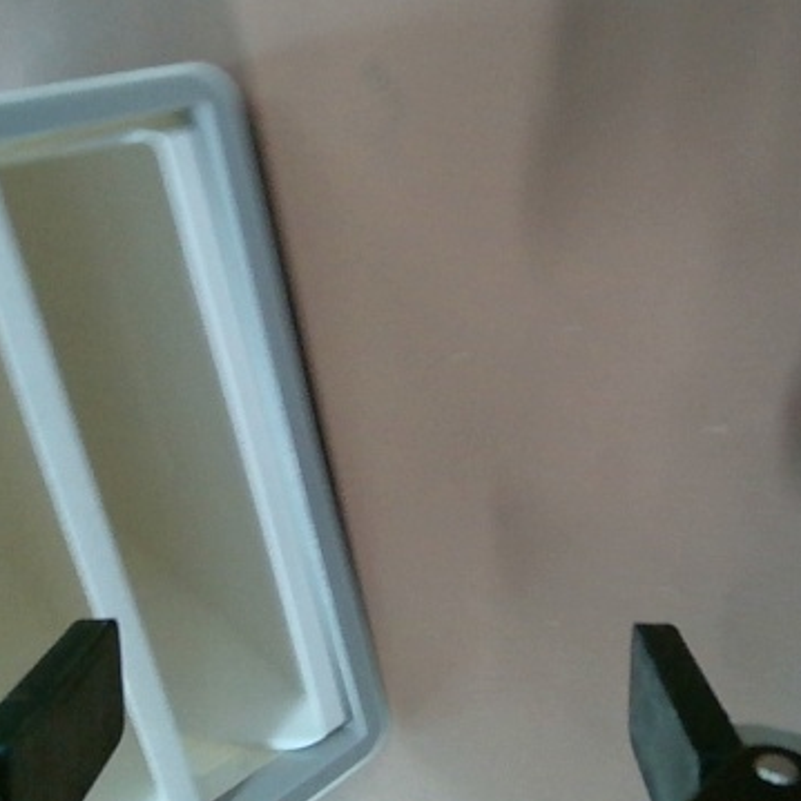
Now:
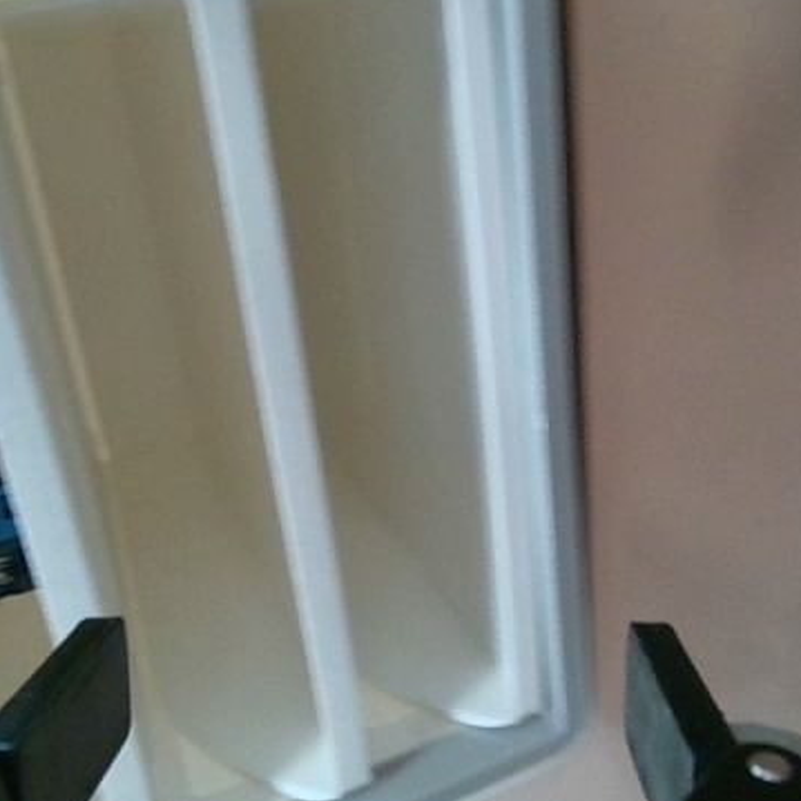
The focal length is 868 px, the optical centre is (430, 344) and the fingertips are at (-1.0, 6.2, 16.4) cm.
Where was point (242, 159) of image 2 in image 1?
[10, 308]
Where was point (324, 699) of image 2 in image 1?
[151, 751]
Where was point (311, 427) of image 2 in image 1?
[103, 518]
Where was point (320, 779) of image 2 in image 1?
out of view
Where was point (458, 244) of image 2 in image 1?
[208, 345]
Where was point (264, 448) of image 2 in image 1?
[66, 544]
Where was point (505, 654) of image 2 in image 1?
[308, 682]
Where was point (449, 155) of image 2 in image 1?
[189, 277]
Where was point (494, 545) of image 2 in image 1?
[280, 590]
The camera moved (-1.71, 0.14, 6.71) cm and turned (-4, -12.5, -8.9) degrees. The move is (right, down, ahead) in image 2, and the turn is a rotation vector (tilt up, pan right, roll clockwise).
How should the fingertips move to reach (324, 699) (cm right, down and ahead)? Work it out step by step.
Match in image 1: (151, 751)
Lens distortion: small
Corrected for the turn = (151, 751) rotated by (4, 12.5, 8.9) degrees = (304, 632)
Shift in y = 632 - 699 = -67 px
Pixels from centre = 632 - 344 = 288 px
Depth = (focal length * move down - pixels from centre * move ahead) / shift = (868 * 0.14 - 288 * 6.71) / (-67) = (121.52 - 1932.48) / (-67) = -1810.96 / (-67) = 27.0 cm
Right of the camera = (x - centre x) * depth / focal length = (324 - 430) * 27.0 / 868 = -3.3 cm
Down from the camera = (y - centre y) * depth / focal length = (699 - 344) * 27.0 / 868 = 11.0 cm
From the fingertips = (right, down, depth) - fingertips = (-3.3, 11.0, 27.0) - (-1.0, 6.2, 16.4) = (-2.3, 4.8, 10.6) cm
Between the fingers? no
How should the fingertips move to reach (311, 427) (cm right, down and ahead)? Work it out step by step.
Match in image 1: (103, 518)
Lens distortion: small, but the shift is too small to rely on once the turn is undone
Depth by eye ~ 23.7 cm
Right of the camera = (x - centre x) * depth / focal length = (311 - 430) * 23.7 / 868 = -3.2 cm
Down from the camera = (y - centre y) * depth / focal length = (427 - 344) * 23.7 / 868 = 2.3 cm
From the fingertips = (right, down, depth) - fingertips = (-3.2, 2.3, 23.7) - (-1.0, 6.2, 16.4) = (-2.2, -3.9, 7.3) cm
Between the fingers? no
